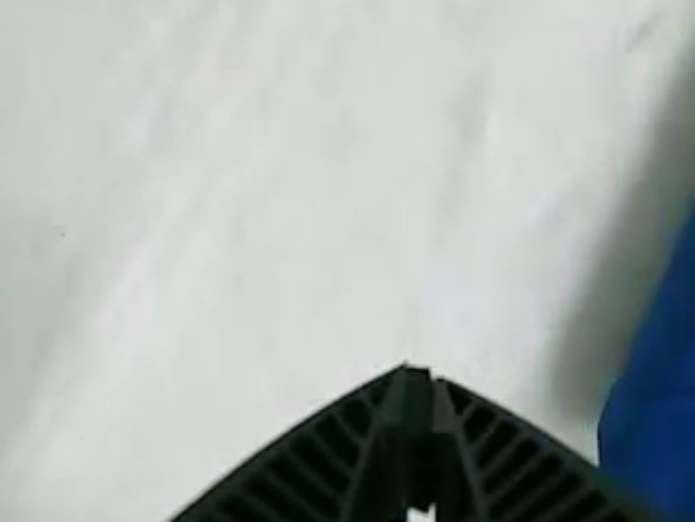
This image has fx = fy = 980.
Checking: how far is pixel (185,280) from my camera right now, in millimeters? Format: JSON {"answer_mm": 221}
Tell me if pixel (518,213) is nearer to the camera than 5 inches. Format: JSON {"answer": false}
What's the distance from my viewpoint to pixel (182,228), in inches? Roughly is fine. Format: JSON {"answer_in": 9}
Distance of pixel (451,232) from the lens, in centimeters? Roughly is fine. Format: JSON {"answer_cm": 21}
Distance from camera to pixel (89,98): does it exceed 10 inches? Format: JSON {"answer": false}
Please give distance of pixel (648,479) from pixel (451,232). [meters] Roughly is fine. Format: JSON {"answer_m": 0.07}
